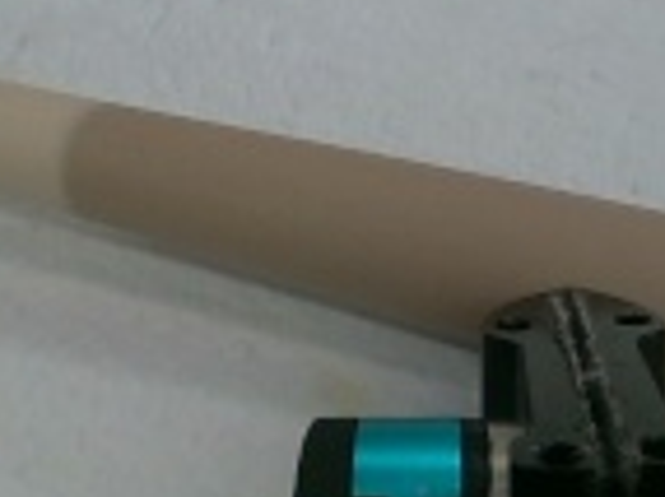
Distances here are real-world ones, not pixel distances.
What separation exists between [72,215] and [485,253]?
0.06 meters

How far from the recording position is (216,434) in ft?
0.39

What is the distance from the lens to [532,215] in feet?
0.31

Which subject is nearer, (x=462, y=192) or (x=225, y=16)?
(x=462, y=192)

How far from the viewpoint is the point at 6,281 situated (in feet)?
0.45

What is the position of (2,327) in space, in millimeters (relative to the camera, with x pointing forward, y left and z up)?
(133, 41, -10)

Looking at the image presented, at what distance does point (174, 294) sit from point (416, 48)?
1.93 inches

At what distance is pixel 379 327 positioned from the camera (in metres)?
0.12

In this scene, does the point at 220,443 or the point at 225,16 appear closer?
the point at 220,443

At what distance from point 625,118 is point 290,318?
0.171 feet

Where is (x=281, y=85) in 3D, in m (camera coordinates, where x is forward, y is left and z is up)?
(0.146, 0.007, 0.022)

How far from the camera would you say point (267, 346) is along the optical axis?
0.410 feet

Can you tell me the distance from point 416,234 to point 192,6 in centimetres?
7.5

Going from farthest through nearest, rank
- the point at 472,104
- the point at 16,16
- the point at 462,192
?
the point at 16,16 > the point at 472,104 > the point at 462,192

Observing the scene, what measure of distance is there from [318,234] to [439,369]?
20 mm

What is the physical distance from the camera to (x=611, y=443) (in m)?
0.07

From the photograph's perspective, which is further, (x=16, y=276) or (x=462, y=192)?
(x=16, y=276)

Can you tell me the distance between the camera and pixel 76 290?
13.4cm

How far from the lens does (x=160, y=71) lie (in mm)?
151

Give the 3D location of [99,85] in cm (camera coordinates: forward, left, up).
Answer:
(15.2, 3.2, 2.3)

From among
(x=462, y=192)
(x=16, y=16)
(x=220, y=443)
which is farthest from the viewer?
(x=16, y=16)

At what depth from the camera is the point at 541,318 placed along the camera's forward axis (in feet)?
0.29
